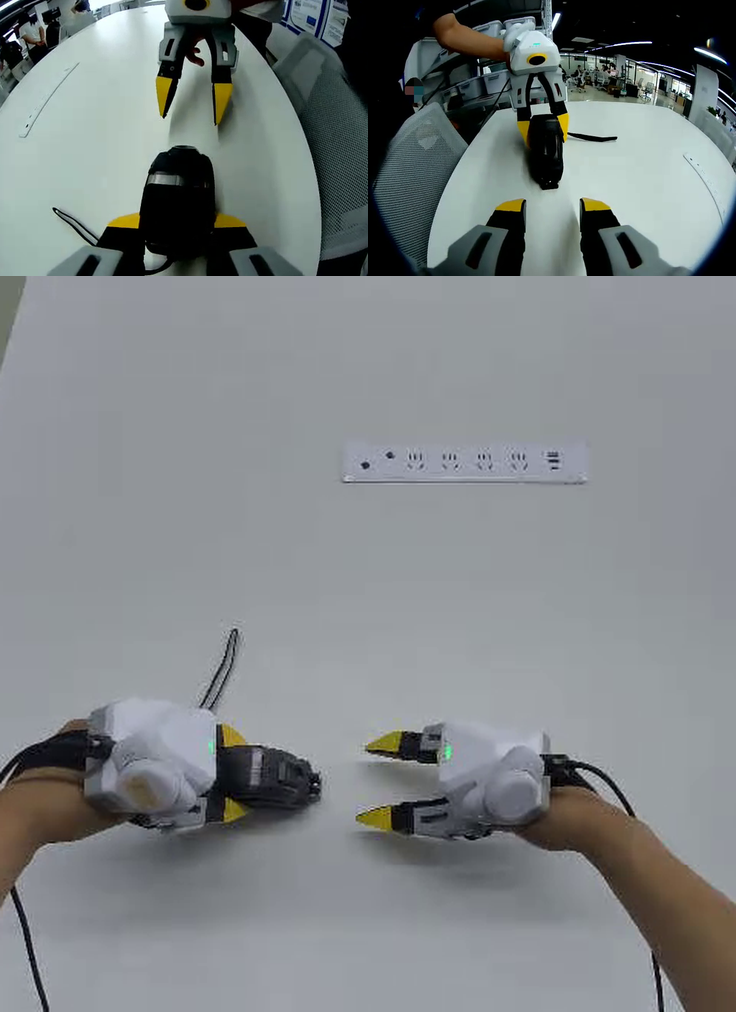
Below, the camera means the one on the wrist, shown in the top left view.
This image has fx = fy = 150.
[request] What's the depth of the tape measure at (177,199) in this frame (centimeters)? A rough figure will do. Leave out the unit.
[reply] 8
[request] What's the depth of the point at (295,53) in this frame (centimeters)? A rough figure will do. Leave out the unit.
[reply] 27
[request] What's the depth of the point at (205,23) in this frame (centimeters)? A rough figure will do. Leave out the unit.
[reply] 15
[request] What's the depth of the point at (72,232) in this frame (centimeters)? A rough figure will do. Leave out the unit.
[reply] 12
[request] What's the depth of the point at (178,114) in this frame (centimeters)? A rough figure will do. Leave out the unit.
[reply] 22
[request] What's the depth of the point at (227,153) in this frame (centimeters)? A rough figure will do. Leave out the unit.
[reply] 19
